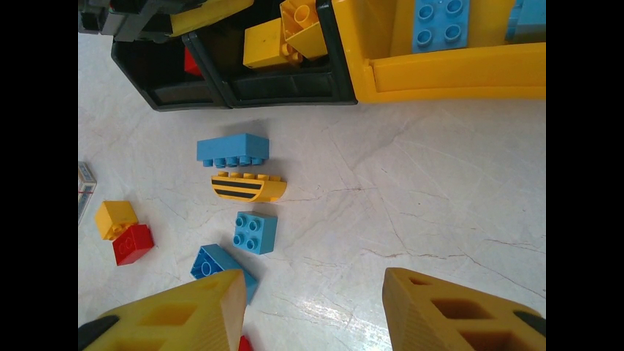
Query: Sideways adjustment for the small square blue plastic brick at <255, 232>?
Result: Something like 48 mm left.
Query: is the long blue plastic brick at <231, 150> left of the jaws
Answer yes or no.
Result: Yes
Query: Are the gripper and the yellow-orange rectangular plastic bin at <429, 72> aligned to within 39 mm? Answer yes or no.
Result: No
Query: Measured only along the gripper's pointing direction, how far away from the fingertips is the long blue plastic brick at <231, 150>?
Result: The long blue plastic brick at <231, 150> is 167 mm ahead.
